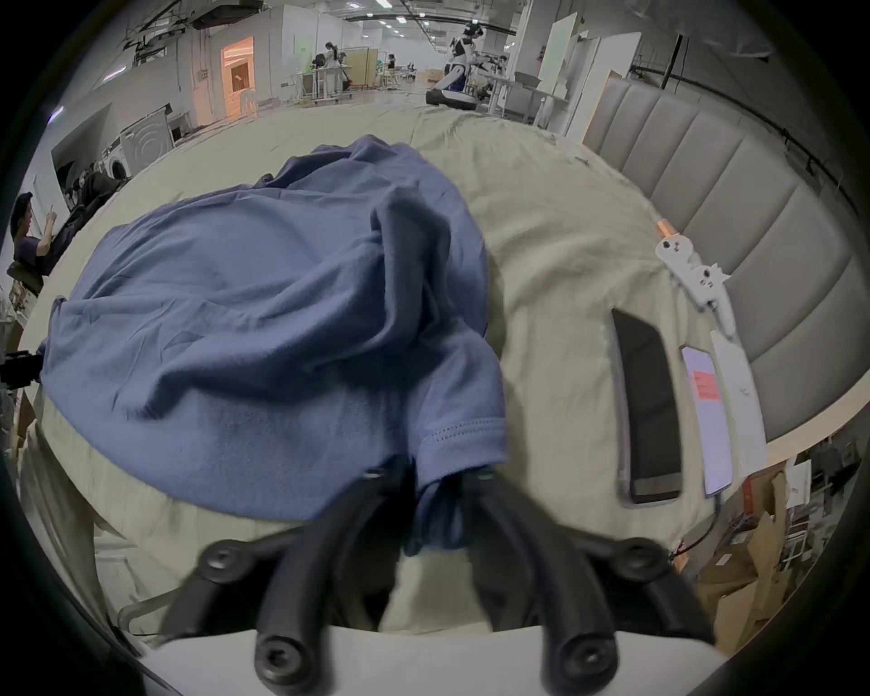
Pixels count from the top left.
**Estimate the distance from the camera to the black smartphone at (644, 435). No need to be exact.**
It's about 14 centimetres away.

